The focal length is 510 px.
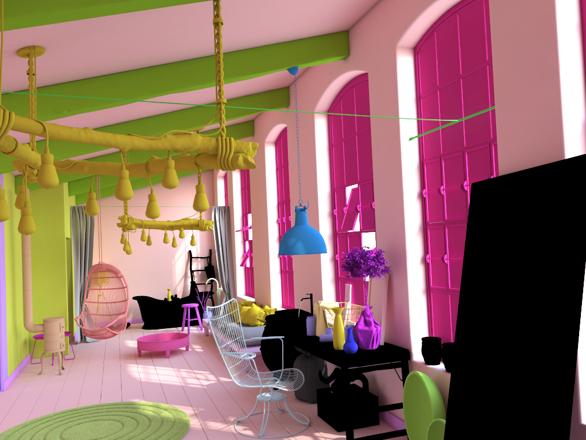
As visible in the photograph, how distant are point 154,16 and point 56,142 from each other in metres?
3.31

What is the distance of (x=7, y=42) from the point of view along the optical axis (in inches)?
138

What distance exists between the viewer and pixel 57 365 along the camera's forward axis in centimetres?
827

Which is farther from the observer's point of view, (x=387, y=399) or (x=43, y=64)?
(x=387, y=399)

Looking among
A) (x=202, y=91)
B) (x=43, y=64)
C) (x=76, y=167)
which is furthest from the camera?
(x=202, y=91)

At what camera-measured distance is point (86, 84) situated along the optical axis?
4667 mm

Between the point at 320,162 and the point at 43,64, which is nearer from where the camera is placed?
the point at 43,64

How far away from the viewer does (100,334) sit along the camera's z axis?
28.0 feet

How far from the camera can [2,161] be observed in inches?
245

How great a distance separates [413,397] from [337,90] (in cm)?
373

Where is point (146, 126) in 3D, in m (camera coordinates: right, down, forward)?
(-1.96, -1.32, 6.80)

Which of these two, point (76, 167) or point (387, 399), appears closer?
point (76, 167)

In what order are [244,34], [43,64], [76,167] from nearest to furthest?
[76,167], [43,64], [244,34]

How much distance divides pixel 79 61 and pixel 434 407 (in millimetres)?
3999

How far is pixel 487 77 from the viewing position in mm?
3865

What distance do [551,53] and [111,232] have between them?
11249 millimetres

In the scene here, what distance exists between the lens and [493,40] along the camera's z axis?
350 centimetres

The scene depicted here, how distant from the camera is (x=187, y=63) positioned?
4.99 m

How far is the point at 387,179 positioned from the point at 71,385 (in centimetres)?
519

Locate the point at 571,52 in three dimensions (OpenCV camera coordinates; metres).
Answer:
(1.67, -1.03, 3.03)

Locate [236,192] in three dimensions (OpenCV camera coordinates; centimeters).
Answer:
(-125, -73, 1127)

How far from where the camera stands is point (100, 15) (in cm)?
293

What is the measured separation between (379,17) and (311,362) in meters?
3.75
